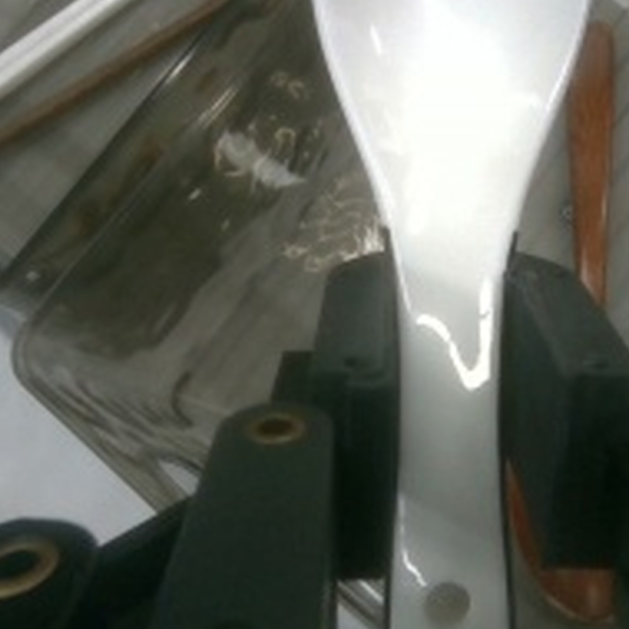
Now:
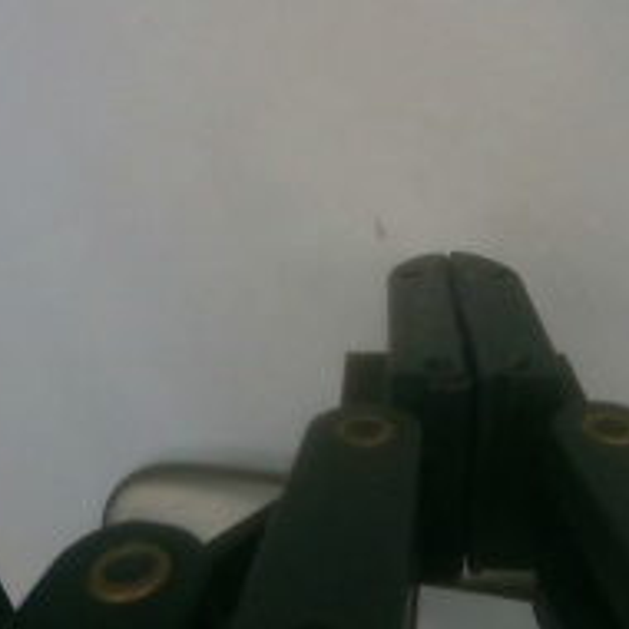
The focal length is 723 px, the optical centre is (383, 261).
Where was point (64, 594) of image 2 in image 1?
on the gripper
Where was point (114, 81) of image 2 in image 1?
out of view
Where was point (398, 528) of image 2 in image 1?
on the gripper
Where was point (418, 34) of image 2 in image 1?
out of view
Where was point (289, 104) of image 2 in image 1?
out of view
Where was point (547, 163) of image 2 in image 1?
out of view
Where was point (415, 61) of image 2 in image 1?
out of view
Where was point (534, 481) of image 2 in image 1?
on the gripper
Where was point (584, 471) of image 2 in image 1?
on the gripper
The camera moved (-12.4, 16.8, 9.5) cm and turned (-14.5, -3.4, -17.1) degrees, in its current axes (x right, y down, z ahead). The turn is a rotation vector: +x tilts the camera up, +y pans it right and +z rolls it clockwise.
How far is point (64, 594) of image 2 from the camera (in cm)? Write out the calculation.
Same point in image 1: it moves with the camera, so can't triangulate
Estimated depth ≈ 5.2 cm
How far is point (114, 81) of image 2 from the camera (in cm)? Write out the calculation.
Same point in image 1: out of view, so can't triangulate
Estimated depth ≈ 14.5 cm
